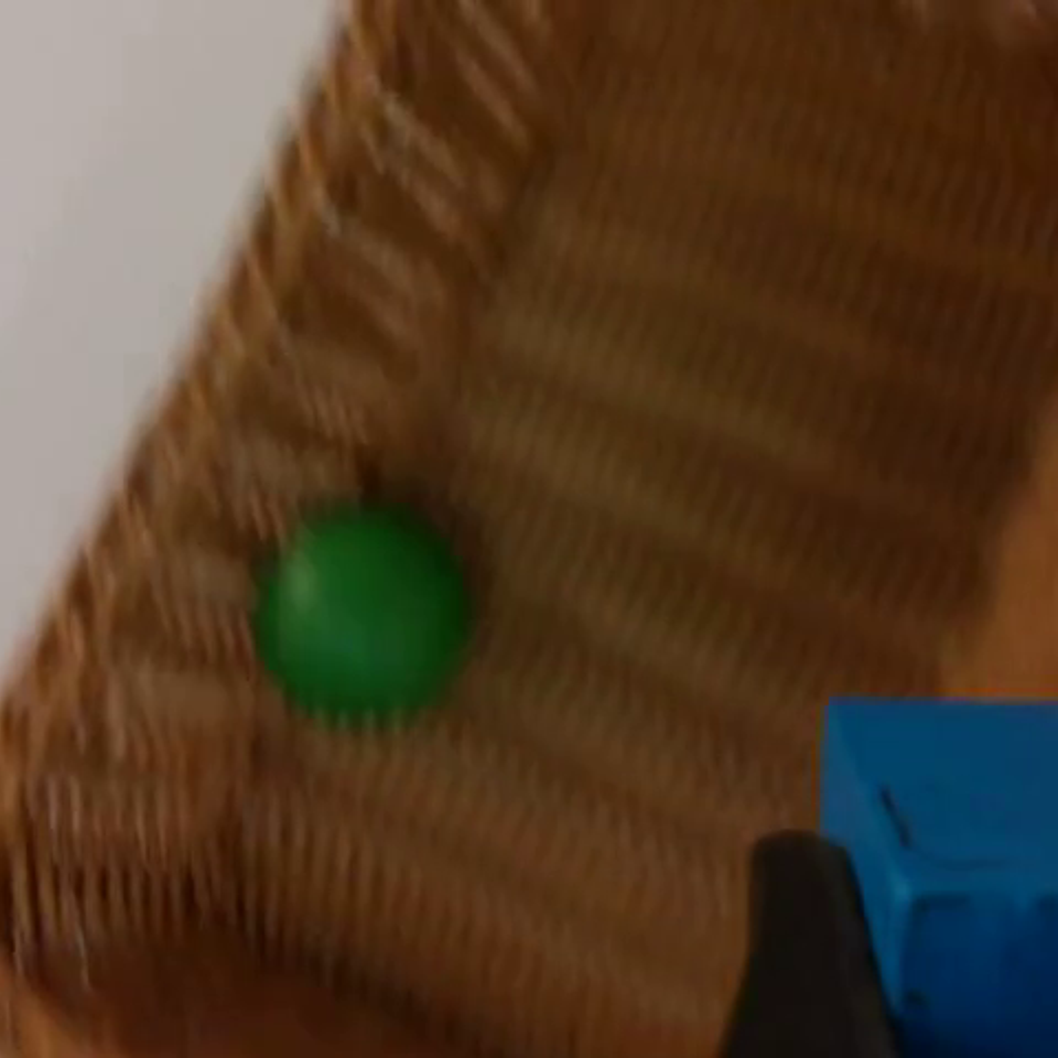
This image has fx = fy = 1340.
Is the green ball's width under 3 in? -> yes
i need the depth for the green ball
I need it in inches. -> 10.3 in
